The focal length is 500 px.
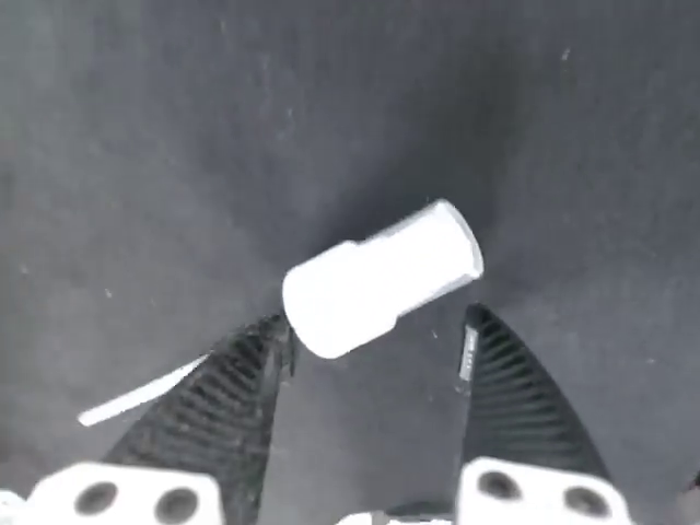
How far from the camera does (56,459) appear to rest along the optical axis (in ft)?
0.59

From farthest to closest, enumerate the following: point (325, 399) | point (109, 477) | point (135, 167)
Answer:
point (325, 399)
point (135, 167)
point (109, 477)

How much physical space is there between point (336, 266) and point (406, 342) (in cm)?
3.6

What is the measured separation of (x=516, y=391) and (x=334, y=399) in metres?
0.07

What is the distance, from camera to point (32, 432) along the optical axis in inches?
6.69

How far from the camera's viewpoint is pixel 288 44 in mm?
90

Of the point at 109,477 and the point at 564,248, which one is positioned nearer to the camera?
the point at 109,477

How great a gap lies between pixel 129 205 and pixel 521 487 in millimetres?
96

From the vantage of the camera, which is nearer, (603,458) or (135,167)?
(135,167)

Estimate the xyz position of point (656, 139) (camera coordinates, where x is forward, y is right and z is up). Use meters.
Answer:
(0.097, 0.061, 0.023)

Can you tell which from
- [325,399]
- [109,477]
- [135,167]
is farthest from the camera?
[325,399]

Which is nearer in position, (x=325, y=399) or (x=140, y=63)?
(x=140, y=63)

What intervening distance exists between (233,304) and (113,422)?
7.2 cm

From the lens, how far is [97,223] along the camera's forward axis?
4.58 inches

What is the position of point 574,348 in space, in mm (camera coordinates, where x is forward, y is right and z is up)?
(133, 62, -25)

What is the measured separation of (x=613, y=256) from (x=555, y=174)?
2.8 cm

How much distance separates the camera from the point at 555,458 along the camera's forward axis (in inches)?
3.21

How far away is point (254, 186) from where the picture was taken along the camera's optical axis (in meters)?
0.11

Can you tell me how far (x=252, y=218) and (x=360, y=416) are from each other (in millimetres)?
77

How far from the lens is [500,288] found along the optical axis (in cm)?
12.2

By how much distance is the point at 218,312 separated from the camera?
0.432 feet

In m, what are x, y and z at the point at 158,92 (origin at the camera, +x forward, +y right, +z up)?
(0.097, -0.036, 0.031)

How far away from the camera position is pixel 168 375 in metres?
0.15
